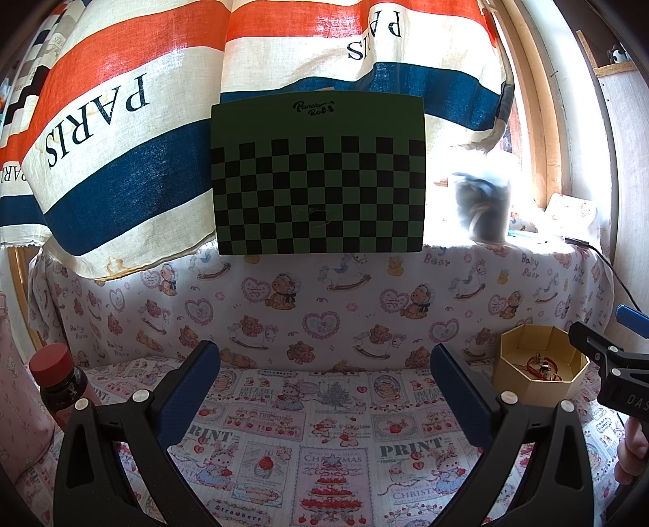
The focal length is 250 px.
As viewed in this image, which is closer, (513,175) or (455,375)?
(455,375)

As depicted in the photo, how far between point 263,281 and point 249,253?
37mm

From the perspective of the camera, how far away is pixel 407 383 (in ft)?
0.762

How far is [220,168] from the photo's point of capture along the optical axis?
176 mm

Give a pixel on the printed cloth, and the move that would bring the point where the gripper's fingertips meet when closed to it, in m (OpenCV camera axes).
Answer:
(325, 438), offset (0.002, 0.105, 0.042)

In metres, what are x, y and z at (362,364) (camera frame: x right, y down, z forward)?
(0.044, 0.105, 0.260)

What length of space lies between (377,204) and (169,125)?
182 mm

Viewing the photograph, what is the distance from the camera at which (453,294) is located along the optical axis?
0.754ft

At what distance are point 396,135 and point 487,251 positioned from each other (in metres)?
0.148

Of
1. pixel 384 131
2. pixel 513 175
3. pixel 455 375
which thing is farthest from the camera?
pixel 513 175

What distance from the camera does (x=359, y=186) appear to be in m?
0.179

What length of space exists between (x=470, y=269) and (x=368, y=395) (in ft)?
0.534

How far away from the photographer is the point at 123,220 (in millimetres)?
162

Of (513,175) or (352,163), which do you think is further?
(513,175)

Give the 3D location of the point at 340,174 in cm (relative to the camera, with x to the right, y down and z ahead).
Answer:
(1.4, -7.2, 17.7)

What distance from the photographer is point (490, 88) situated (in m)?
0.182

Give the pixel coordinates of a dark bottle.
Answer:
(61, 381)

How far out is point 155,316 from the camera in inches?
9.91

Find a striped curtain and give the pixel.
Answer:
(122, 122)

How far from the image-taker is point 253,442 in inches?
6.35
